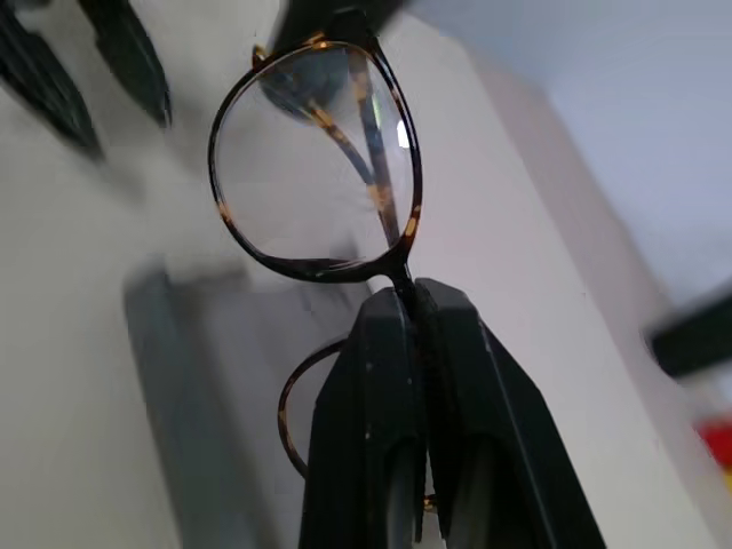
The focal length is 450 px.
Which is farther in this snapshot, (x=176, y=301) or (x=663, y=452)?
(x=663, y=452)

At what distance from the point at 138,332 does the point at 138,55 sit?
0.401 ft

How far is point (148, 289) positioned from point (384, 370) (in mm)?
166

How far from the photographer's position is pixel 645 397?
411mm

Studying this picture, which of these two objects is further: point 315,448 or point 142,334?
point 142,334

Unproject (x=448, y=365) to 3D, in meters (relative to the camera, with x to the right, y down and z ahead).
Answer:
(0.013, 0.013, 0.065)

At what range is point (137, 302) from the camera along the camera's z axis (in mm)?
195

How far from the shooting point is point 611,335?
0.44m

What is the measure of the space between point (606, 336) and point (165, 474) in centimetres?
40.9

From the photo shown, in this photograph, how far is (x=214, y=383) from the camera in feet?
0.63

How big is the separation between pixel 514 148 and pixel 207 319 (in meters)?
0.48

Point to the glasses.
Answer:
[315, 160]

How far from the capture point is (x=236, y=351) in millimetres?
202

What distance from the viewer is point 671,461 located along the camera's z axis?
37.5 cm

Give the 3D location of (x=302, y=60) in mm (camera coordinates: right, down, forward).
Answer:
(-14, -52, 109)

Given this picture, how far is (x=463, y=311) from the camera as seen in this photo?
0.07 metres

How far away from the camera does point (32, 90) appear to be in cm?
16.9

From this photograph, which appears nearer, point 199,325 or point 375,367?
point 375,367
